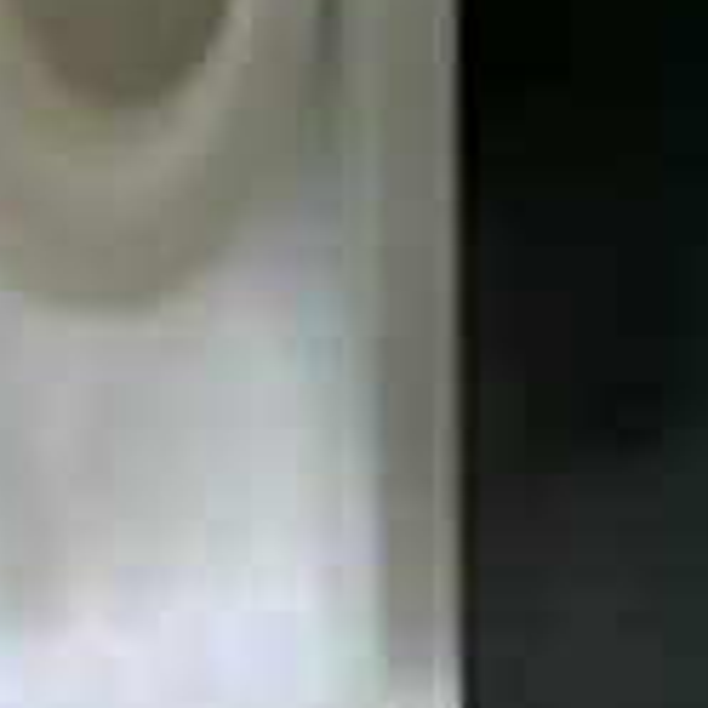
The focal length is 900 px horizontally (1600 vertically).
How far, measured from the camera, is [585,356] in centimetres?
10.4

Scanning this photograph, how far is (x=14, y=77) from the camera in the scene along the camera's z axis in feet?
0.278

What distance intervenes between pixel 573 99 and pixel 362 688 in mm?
45

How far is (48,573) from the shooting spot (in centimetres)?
9.9

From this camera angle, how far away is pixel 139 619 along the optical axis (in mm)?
102

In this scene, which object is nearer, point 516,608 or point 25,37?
point 25,37

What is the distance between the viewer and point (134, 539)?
0.100m

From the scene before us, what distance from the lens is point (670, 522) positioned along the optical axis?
110mm

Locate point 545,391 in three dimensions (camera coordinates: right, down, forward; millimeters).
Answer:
(22, 2, 104)

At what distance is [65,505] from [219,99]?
0.032 m

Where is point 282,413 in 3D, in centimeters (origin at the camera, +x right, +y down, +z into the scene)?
(-0.8, 0.4, 9.9)

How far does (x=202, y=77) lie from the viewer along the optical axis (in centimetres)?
8.8

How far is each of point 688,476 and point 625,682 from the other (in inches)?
0.64

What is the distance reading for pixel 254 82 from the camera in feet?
0.284

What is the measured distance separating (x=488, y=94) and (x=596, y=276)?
18 millimetres

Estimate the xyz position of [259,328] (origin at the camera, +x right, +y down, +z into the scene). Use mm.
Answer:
(-10, -2, 97)

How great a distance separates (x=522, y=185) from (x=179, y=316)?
3.8 centimetres

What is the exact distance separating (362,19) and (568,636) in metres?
0.050

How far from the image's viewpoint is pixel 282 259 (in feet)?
0.315
